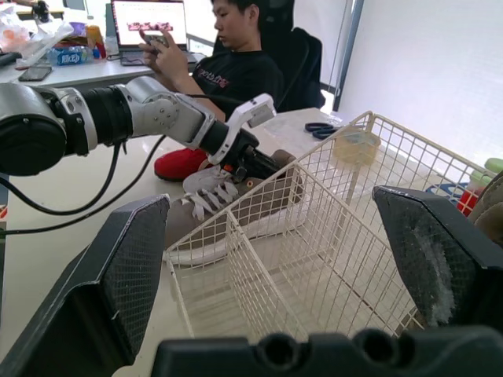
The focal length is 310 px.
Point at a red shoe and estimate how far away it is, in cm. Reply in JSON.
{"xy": [175, 165], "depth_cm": 55.6}
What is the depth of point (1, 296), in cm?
37.3
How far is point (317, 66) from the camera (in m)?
1.150
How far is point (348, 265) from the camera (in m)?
0.440
